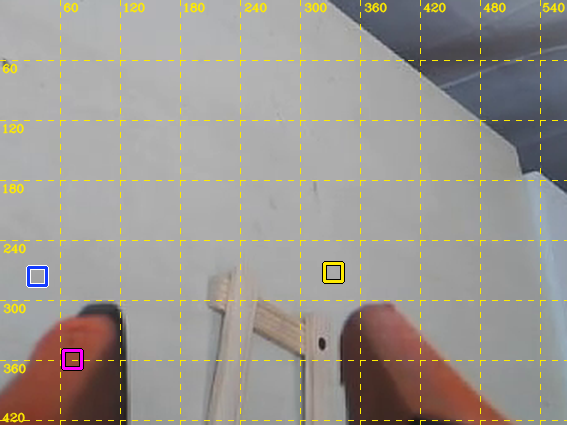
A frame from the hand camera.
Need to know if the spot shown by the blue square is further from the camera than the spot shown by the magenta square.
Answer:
yes
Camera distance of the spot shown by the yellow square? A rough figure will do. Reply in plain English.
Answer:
It's 58 centimeters away.
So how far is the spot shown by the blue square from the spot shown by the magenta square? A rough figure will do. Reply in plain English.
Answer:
That's roughly 29 centimeters.
